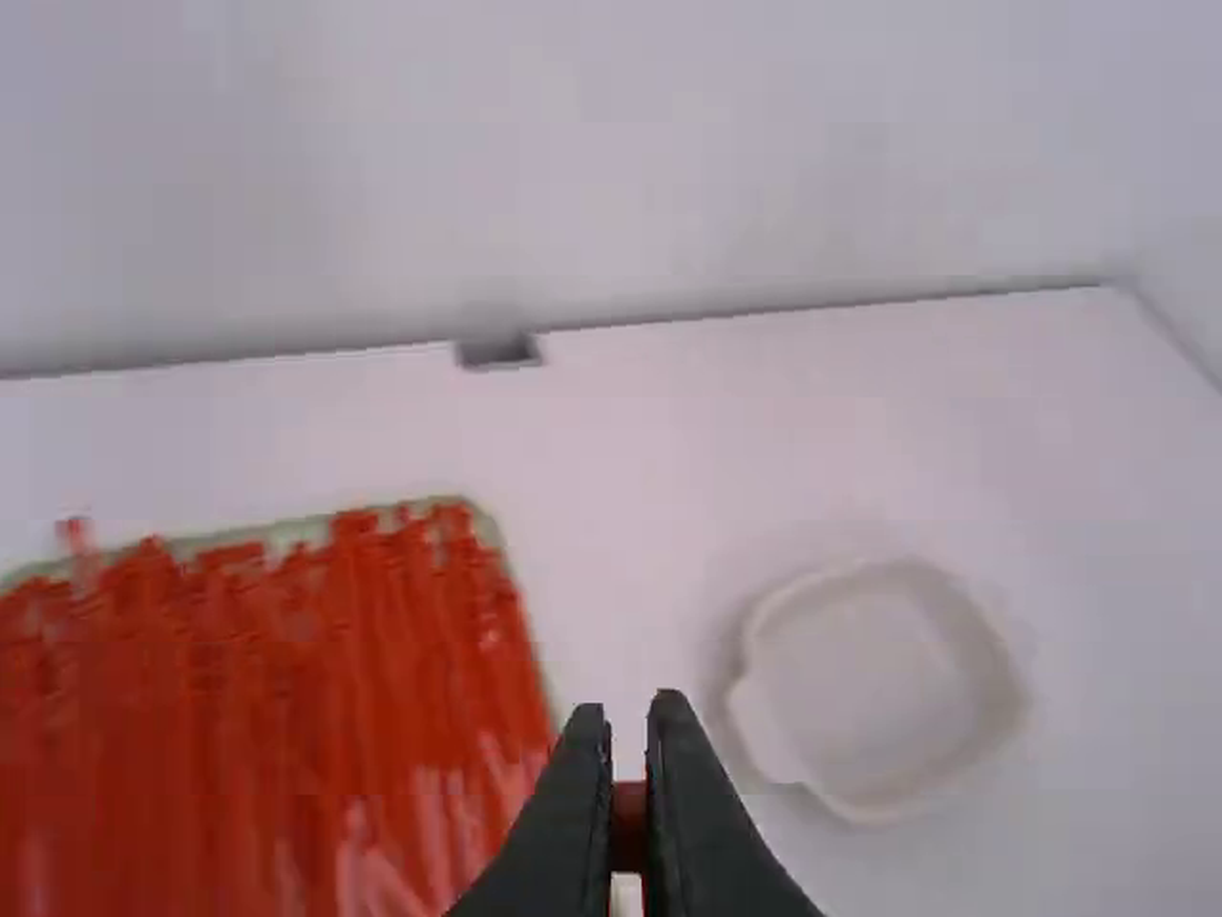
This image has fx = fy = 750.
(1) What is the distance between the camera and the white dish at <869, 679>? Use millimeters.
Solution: 491
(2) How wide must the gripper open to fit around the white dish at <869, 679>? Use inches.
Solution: 5.7
